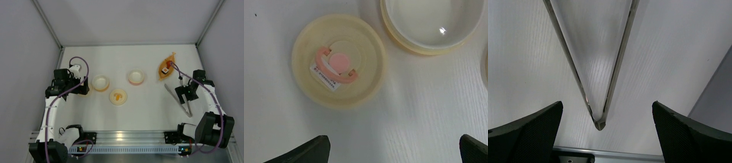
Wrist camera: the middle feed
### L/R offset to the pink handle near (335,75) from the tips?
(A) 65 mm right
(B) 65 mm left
(B)

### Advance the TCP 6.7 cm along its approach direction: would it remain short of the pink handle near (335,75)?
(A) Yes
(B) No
(A)

